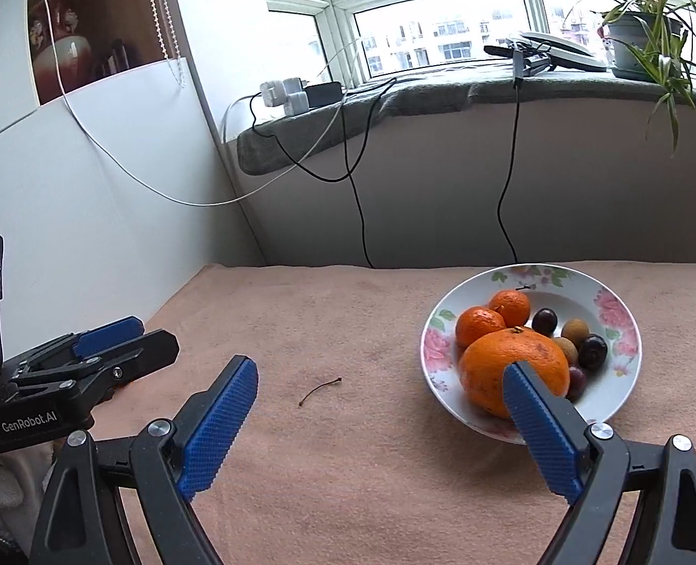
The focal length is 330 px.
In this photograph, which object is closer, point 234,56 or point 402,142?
point 402,142

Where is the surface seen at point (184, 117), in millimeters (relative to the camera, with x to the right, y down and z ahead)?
(-305, -293, 486)

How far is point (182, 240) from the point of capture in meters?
0.518

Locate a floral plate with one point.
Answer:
(619, 388)

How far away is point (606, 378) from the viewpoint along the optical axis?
172mm

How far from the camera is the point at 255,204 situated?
0.620 metres

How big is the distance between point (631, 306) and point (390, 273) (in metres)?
0.275

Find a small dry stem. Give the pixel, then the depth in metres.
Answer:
(318, 387), 0.283 metres

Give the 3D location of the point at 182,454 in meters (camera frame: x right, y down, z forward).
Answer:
(-0.043, 0.043, 0.067)

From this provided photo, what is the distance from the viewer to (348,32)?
951 mm

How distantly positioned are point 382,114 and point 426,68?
827 millimetres

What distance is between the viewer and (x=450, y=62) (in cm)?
95.1

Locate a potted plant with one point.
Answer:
[646,17]

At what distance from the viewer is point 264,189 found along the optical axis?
0.586 meters

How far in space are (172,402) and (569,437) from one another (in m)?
0.369

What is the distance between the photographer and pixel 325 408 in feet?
0.861

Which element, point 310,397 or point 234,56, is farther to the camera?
point 234,56

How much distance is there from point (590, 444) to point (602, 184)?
44.5 centimetres

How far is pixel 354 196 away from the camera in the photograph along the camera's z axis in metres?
0.510

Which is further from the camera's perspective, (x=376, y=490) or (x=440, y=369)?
(x=440, y=369)
